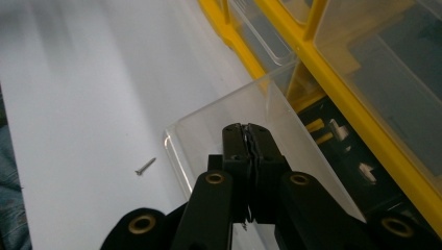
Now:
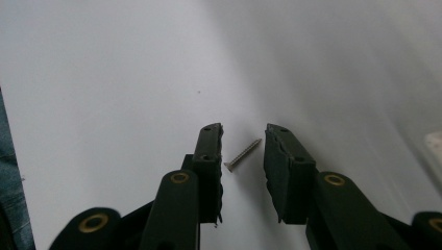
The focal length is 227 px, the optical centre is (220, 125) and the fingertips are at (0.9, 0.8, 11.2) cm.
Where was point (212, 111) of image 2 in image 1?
[133, 145]
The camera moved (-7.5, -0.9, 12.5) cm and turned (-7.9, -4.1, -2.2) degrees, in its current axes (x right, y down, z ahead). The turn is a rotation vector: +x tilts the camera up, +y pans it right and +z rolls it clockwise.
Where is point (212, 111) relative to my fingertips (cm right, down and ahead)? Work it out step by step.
Same point in image 1: (133, 145)
Lens distortion: small
With the camera's turn undone = (133, 145) rotated by (7.9, 4.1, 2.2) degrees = (151, 111)
Shift in x = 151 - 212 = -61 px
Pixels from centre = 151 - 220 = -69 px
Depth = (focal length * move right - pixels from centre * move ahead) / shift = (227 * (-7.5) - (-69) * 12.5) / (-61) = (-1702.5 - (-862.5)) / (-61) = -840 / (-61) = 13.8 cm
Right of the camera = (x - centre x) * depth / focal length = (212 - 220) * 13.8 / 227 = -0.5 cm
Down from the camera = (y - centre y) * depth / focal length = (111 - 125) * 13.8 / 227 = -0.9 cm
From the fingertips = (right, down, depth) - fingertips = (-0.5, -0.9, 13.8) - (0.9, 0.8, 11.2) = (-1.4, -1.7, 2.6) cm
Between the fingers? no
